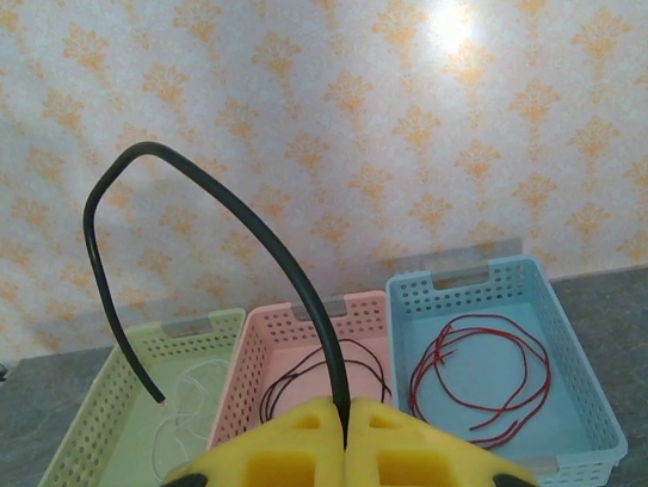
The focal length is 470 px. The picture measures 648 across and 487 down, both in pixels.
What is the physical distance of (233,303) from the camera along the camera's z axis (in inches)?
30.64

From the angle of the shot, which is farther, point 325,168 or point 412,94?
point 325,168

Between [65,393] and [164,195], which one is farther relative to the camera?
[65,393]

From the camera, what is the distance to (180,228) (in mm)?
699

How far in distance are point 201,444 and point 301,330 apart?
20.5 cm

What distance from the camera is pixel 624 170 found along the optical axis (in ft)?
1.915

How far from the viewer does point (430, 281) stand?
2.151 feet

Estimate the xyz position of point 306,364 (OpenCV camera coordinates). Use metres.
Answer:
(-0.026, 0.178, 0.687)

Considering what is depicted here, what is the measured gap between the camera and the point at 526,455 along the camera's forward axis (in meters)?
0.495

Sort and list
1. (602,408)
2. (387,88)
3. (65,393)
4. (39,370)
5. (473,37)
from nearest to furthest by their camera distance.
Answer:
(602,408)
(473,37)
(387,88)
(65,393)
(39,370)

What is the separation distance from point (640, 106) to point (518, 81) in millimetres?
153

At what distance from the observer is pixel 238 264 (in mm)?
730

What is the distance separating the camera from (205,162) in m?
0.632

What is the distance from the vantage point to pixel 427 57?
0.527 meters

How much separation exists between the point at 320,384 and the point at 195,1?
49.9 centimetres

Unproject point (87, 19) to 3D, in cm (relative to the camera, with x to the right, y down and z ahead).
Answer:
(-26.6, -25.2, 53.8)

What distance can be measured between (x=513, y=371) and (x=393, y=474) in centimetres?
57.2

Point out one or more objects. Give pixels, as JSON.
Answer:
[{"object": "red cable", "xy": [487, 371]}, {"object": "black cable", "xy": [229, 199]}]
